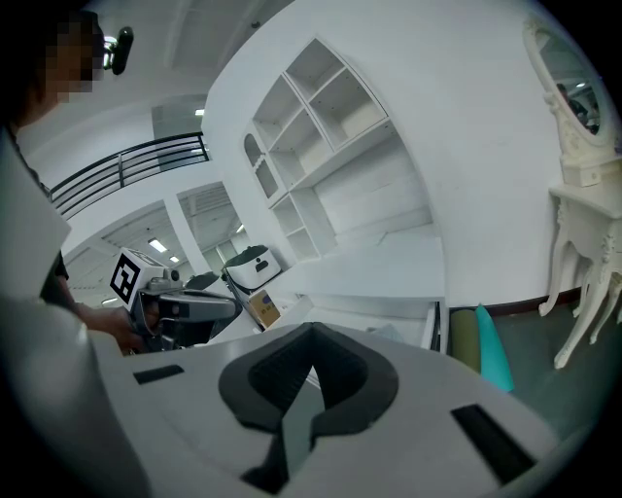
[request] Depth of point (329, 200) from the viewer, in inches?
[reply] around 41.4in
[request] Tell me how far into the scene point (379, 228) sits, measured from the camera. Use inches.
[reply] around 35.0in
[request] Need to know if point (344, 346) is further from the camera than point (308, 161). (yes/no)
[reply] no
